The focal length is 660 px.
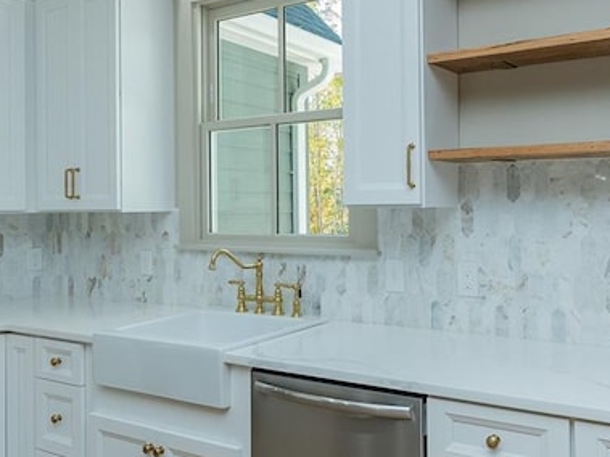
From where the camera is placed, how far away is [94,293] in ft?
11.6

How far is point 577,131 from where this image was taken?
6.72 ft

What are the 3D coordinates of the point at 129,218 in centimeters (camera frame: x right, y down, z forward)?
(-86, -6, 337)

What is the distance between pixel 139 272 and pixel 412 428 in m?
1.97

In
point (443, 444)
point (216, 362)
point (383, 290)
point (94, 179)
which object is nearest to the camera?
point (443, 444)

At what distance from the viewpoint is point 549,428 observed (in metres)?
1.52

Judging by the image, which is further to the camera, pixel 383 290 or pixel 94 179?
pixel 94 179

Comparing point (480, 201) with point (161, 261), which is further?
point (161, 261)

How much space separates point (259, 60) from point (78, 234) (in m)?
1.39

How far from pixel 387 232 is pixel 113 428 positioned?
47.6 inches

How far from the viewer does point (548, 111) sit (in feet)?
6.92

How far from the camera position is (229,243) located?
3.02 m

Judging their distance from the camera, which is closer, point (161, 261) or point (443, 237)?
point (443, 237)

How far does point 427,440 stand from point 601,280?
0.80 m

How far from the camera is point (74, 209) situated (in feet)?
10.1

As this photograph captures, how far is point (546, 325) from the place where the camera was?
2.14m

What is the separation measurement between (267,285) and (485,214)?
1.04m

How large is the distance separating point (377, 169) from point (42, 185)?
1.82 meters

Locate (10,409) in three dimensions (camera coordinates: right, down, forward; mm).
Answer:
(-1184, 730, 2864)

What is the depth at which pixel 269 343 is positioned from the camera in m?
2.24

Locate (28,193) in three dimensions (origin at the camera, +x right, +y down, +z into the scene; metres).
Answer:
(-1.30, -0.17, 3.27)

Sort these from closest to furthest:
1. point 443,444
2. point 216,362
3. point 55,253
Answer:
point 443,444 → point 216,362 → point 55,253

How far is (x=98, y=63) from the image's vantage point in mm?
2969
